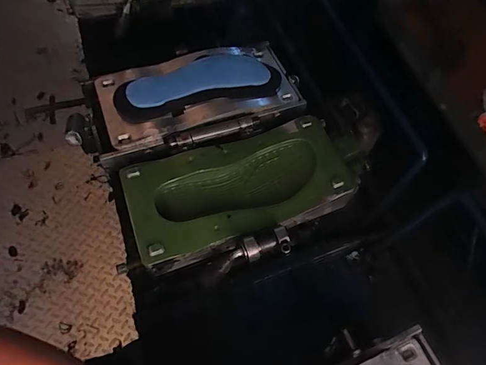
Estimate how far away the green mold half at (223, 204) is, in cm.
57.5
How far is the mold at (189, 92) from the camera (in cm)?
63.5
